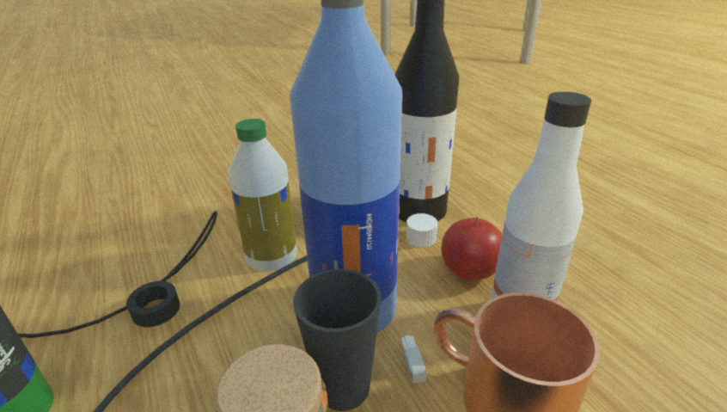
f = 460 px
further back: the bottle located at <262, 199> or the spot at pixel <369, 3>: The spot at pixel <369, 3>.
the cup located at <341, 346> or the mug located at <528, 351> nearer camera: The cup.
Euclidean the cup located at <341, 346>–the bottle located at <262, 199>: 20.8 centimetres.
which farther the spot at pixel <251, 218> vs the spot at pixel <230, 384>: The spot at pixel <251, 218>.
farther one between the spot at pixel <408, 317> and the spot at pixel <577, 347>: The spot at pixel <408, 317>.
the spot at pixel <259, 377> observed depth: 28.8 centimetres.
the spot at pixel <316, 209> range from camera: 37.9 centimetres.
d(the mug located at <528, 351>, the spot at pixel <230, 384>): 26.1 centimetres.
